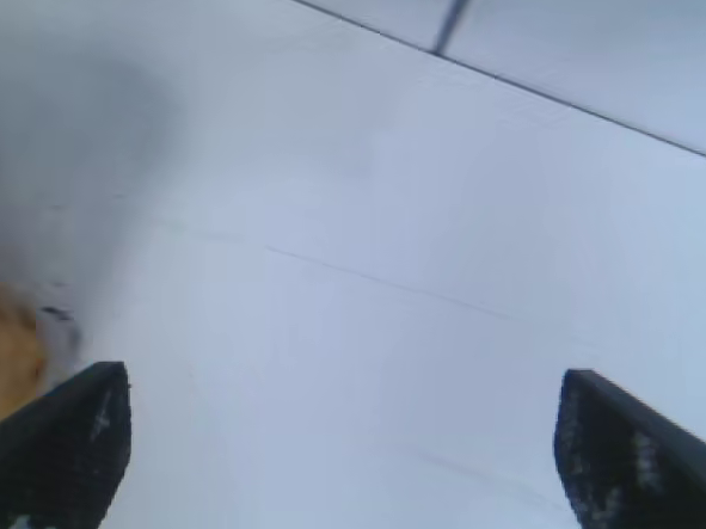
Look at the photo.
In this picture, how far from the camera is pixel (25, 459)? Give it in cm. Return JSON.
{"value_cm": 8.4}
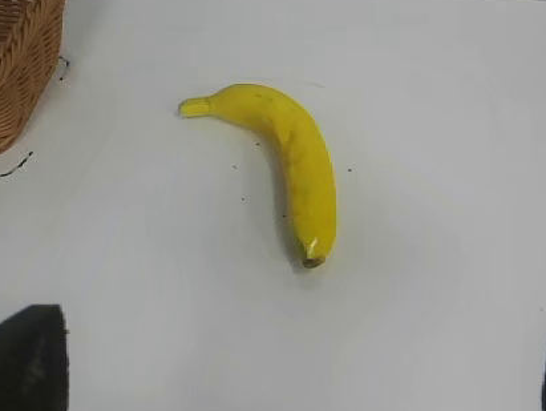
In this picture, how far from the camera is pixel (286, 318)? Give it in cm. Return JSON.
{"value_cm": 42.7}
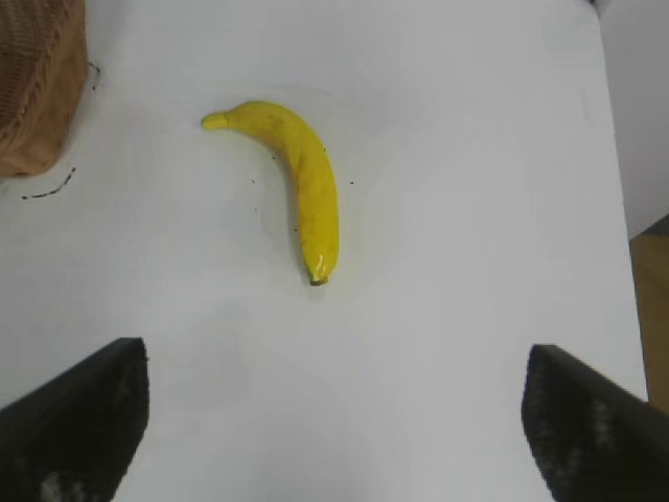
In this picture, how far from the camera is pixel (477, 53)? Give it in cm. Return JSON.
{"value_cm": 55.4}
